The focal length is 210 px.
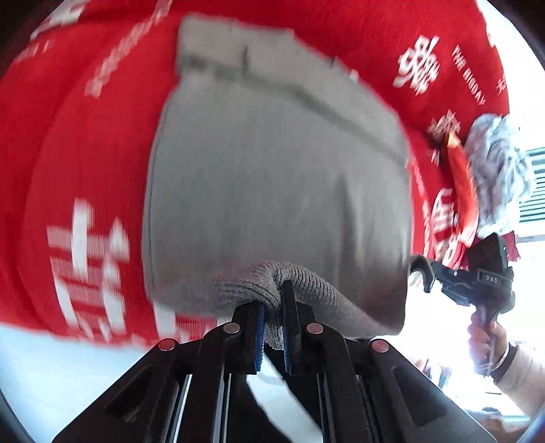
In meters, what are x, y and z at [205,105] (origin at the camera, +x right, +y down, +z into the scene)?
(-0.061, -0.112, 0.156)

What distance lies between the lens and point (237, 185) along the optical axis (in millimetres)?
168

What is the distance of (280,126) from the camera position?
0.644 feet

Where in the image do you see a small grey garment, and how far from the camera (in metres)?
(273, 170), 0.188 metres

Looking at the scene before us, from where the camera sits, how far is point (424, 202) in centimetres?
42.8

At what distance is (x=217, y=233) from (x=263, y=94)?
156 mm

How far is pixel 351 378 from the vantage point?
0.159ft

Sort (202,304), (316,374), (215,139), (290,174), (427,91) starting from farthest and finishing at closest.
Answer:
1. (427,91)
2. (290,174)
3. (215,139)
4. (202,304)
5. (316,374)

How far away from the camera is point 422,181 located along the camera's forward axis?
1.606ft

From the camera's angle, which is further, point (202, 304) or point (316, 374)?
point (202, 304)

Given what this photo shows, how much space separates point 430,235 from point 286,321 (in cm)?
51.0

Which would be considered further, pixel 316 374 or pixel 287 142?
pixel 287 142

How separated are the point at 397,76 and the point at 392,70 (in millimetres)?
28

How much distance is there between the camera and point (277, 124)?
194mm

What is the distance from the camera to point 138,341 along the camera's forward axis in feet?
0.459

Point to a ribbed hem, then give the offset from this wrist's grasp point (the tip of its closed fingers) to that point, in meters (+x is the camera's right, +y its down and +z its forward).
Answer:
[307, 283], offset (0.020, -0.005, -0.010)

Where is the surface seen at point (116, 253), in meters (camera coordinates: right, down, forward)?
(-0.119, 0.016, 0.126)

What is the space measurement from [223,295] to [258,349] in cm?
4.5

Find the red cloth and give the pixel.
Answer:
[85,153]

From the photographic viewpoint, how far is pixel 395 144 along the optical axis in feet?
1.082
